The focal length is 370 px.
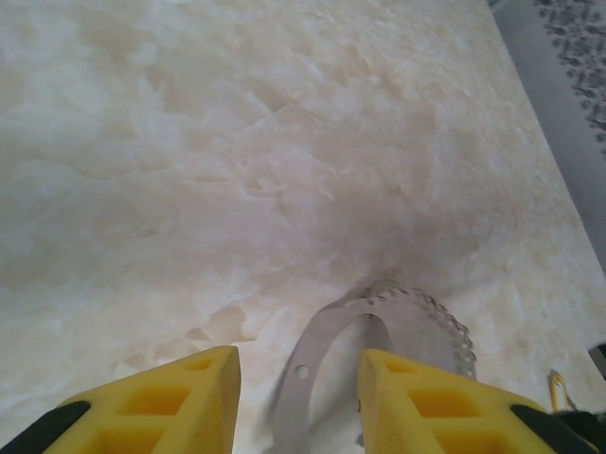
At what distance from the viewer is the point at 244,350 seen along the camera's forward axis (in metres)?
0.242

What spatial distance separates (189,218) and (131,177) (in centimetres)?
4.5

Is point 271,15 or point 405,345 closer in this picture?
point 405,345

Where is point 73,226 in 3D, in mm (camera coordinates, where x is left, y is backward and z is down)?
(129, -213, -2)

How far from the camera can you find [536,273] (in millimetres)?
451

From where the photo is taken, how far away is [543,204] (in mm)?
516

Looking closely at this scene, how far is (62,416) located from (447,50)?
0.584 meters

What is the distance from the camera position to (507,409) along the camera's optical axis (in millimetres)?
63

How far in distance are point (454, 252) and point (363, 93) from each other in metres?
0.189

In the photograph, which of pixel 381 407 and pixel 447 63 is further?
pixel 447 63

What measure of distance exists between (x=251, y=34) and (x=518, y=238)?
0.385 meters

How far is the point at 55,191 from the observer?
214 mm

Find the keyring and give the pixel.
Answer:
(317,351)

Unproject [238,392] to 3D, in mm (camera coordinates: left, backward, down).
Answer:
(15, -95, 42)

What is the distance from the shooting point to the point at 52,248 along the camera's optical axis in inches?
8.06

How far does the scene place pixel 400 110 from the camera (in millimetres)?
409

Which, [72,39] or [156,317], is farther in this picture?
[72,39]

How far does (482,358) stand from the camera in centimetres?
35.5
